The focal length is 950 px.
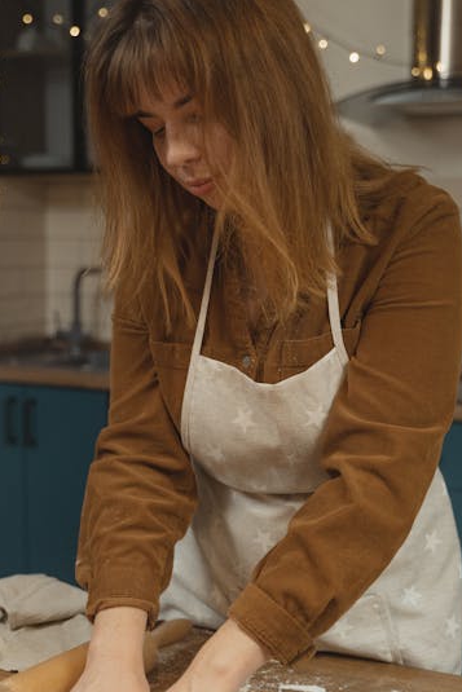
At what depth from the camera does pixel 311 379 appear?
1.14 meters

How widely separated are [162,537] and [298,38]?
23.0 inches

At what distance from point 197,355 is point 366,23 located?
1.90 m

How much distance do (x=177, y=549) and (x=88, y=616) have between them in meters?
0.30

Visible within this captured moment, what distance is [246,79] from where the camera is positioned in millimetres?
943

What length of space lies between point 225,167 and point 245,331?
0.24 metres

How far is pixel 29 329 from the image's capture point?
3.27 meters

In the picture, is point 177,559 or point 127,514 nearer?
point 127,514

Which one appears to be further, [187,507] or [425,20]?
[425,20]

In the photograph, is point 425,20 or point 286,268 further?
point 425,20

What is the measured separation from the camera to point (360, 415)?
102cm

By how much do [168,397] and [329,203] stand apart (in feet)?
1.09

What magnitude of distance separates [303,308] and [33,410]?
1751mm

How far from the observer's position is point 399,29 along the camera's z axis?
2.74 meters

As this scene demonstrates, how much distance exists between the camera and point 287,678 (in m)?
1.07

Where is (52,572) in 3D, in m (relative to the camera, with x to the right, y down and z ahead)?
(-0.52, 0.66, 2.76)

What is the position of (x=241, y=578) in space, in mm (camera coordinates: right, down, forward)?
(14, 316, 1279)

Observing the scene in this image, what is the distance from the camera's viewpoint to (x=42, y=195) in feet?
10.8

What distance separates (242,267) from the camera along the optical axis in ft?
3.91

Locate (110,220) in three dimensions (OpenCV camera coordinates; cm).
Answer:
(-15, -16, 118)

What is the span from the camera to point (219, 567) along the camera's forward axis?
1.29 meters

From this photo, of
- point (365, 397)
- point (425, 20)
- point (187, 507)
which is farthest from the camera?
point (425, 20)

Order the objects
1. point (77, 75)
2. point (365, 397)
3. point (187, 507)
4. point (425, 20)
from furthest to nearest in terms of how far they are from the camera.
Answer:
point (77, 75) → point (425, 20) → point (187, 507) → point (365, 397)
